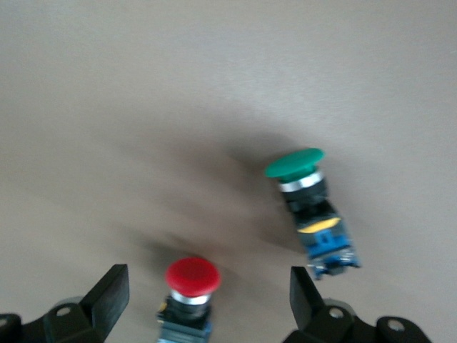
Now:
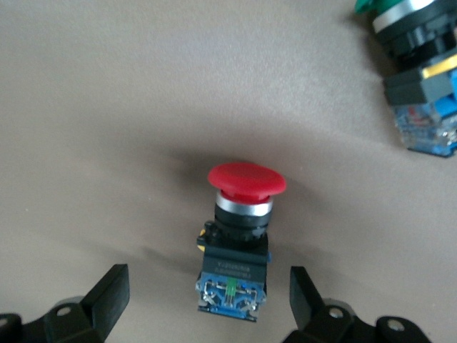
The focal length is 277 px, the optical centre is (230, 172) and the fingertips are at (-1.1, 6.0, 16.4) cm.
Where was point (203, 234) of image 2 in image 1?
[164, 310]
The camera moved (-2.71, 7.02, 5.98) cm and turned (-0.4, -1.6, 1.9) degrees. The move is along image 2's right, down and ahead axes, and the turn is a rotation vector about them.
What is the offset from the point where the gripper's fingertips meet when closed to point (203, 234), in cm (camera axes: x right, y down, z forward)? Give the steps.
In image 1: (164, 310)
Lens distortion: small
With the camera's turn undone = (164, 310) rotated by (0.4, 1.6, -1.9) degrees = (177, 309)
Shift in y = 309 − 234 = 75 px
Pixels from centre = 309 − 172 = 137 px
Depth = (focal length × move down − pixels from centre × move ahead) ÷ shift = (277 × 7.02 − 137 × 5.98) ÷ 75 = (1944.54 − 819.26) ÷ 75 = 1125.28 ÷ 75 = 15.0 cm
Right of the camera = (x − centre x) × depth ÷ focal length = (203 − 230) × 15.0 ÷ 277 = -1.5 cm
Down from the camera = (y − centre y) × depth ÷ focal length = (234 − 172) × 15.0 ÷ 277 = 3.4 cm
From the fingertips = (right, down, depth) − fingertips = (-1.5, 3.4, 15.0) − (-1.1, 6.0, 16.4) = (-0.4, -2.6, -1.4) cm
Between the fingers? no
